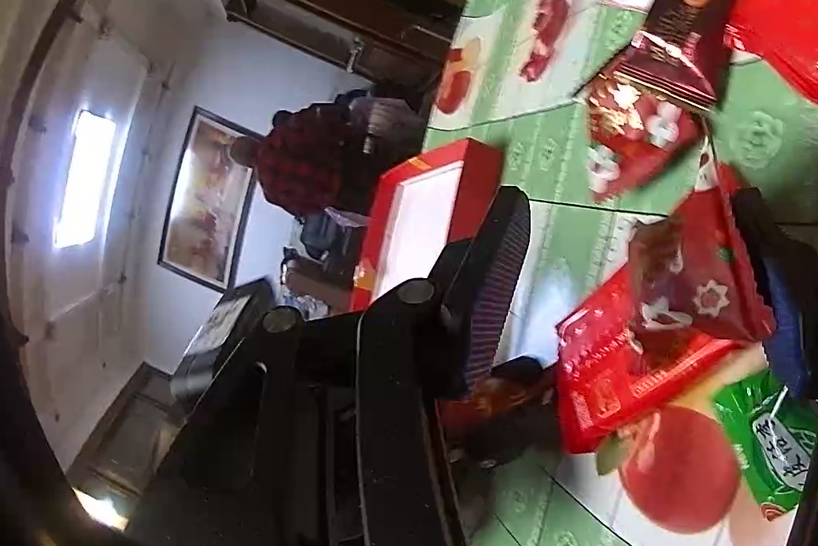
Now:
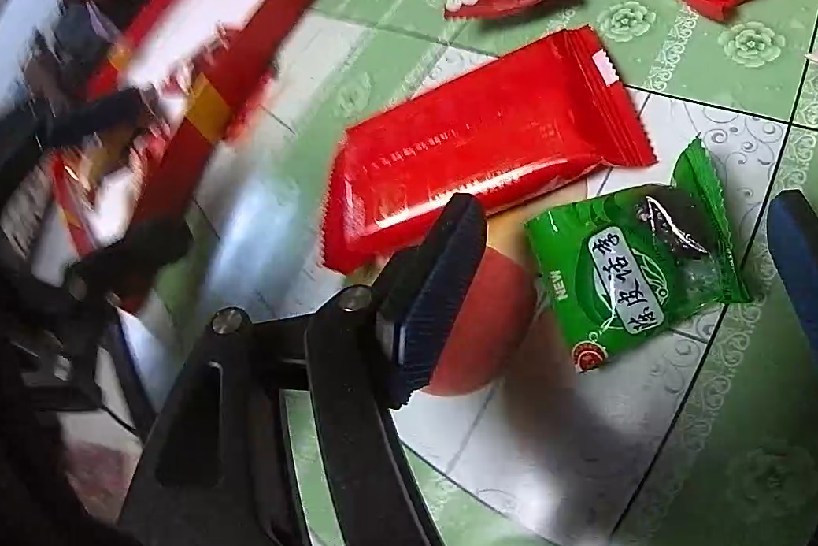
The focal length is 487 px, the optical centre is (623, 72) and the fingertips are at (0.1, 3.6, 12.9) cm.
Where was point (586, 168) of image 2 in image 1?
[743, 345]
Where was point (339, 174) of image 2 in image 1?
[562, 374]
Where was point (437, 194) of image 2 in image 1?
[637, 387]
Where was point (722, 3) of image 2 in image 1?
out of view
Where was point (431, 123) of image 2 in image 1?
[615, 320]
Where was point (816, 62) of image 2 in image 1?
out of view
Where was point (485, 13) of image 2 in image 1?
[630, 181]
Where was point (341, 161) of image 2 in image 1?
[560, 361]
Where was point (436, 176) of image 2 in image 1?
[631, 369]
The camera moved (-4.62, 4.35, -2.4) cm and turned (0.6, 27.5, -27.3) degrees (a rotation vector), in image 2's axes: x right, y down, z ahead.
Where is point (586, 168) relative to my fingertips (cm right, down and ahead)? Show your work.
Match in image 1: (743, 345)
Lens distortion: large, but it mostly cancels out here
Corrected for the turn = (743, 345) rotated by (-0.6, -27.5, 27.3) degrees = (361, 338)
Parallax in x = 361 - 586 = -225 px
Pixels from centre = 361 - 623 = -262 px
Depth = (focal length * move right - pixels from centre * move ahead) / parallax = (487 * (-4.62) - (-262) * (-2.4)) / (-225) = (-2249.94 - 628.8) / (-225) = -2878.74 / (-225) = 12.8 cm
Right of the camera = (x - centre x) * depth / focal length = (586 - 623) * 12.8 / 487 = -1.0 cm
Down from the camera = (y - centre y) * depth / focal length = (168 - 72) * 12.8 / 487 = 2.5 cm
From the fingertips = (right, down, depth) - fingertips = (-1.0, 2.5, 12.8) - (0.1, 3.6, 12.9) = (-1.1, -1.1, -0.1) cm
If I closed now, would that point be between the fingertips? maybe
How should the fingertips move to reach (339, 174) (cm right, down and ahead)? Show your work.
Match in image 1: (562, 374)
Lens distortion: large, but it mostly cancels out here
Corrected for the turn = (562, 374) rotated by (-0.6, -27.5, 27.3) degrees = (100, 326)
Parallax in x = 100 - 339 = -239 px
Pixels from centre = 100 - 623 = -523 px
Depth = (focal length * move right - pixels from centre * move ahead) / parallax = (487 * (-4.62) - (-523) * (-2.4)) / (-239) = (-2249.94 - 1255.2) / (-239) = -3505.14 / (-239) = 14.7 cm
Right of the camera ~ -10.0 cm
Down from the camera ~ 3.6 cm
From the fingertips = (right, down, depth) - fingertips = (-10.0, 3.6, 14.7) - (0.1, 3.6, 12.9) = (-10.1, 0.0, 1.8) cm
If I closed now, would that point be between the fingertips? no
